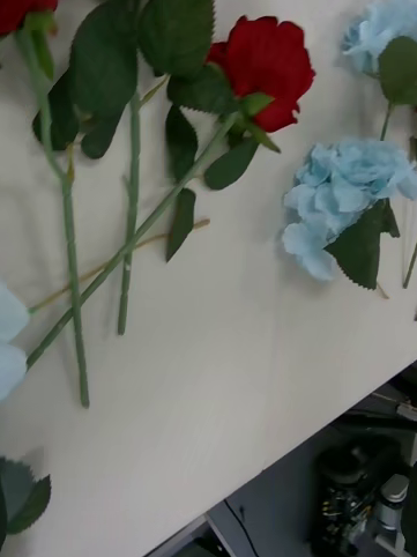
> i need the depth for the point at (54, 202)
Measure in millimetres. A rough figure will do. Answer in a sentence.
That's 287 mm.
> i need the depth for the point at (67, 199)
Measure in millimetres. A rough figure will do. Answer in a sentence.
That's 290 mm.
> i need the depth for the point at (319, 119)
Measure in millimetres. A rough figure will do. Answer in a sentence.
That's 448 mm.
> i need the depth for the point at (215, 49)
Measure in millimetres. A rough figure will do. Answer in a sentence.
That's 308 mm.
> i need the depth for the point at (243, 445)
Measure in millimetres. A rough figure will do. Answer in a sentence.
That's 498 mm.
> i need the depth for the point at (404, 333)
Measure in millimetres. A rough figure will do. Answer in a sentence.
That's 737 mm.
